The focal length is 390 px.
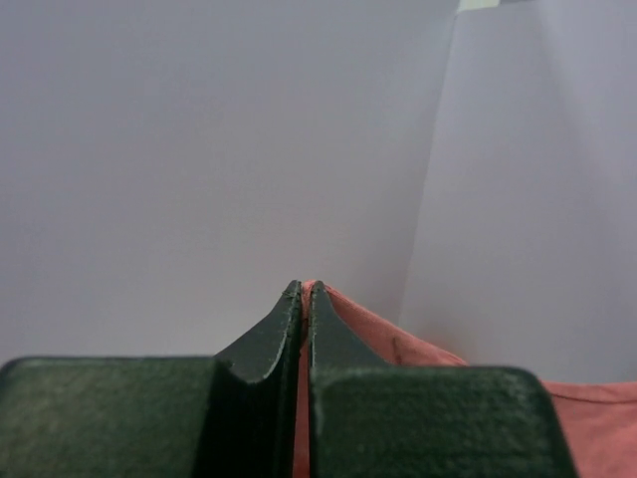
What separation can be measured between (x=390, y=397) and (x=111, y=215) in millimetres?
683

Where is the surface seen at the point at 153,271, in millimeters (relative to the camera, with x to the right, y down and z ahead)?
(-307, 52, 693)

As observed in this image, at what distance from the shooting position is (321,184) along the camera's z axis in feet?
2.813

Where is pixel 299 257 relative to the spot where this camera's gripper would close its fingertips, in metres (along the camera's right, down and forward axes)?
(-0.051, 0.010, 0.742)

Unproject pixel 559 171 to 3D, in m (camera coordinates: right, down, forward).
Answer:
(0.490, -0.147, 0.803)

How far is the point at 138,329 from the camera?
28.18 inches

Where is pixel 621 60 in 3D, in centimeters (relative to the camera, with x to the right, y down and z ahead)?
(53.6, -32.9, 69.5)

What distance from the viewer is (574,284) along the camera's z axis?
80.8cm

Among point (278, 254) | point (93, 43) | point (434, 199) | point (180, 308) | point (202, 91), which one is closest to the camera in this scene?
point (93, 43)

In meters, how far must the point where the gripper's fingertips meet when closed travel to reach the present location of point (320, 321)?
0.045

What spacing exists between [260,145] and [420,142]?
18.39 inches

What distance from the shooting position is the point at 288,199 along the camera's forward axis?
81.5 cm

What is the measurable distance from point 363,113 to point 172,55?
417mm

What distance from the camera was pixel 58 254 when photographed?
59.1 cm

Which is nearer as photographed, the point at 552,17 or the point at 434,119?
the point at 552,17

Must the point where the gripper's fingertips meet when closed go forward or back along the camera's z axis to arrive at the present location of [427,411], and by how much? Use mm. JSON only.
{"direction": "back", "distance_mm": 116}

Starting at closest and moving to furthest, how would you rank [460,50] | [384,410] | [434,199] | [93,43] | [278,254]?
[384,410] → [93,43] → [278,254] → [460,50] → [434,199]

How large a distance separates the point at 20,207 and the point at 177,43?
330mm

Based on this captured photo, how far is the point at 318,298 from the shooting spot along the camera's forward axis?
0.416 feet

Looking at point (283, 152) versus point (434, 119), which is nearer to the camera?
point (283, 152)

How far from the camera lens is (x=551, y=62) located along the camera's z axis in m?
0.788

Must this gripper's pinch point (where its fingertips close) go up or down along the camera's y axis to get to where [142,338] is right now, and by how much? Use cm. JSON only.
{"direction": "down", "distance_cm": 15.6}

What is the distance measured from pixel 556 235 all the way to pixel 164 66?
0.820 meters

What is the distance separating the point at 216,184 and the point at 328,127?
0.881ft

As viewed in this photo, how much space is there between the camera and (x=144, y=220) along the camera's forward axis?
652mm

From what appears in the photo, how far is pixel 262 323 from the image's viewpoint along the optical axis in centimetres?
10.3

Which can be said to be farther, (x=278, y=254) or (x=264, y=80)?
(x=278, y=254)
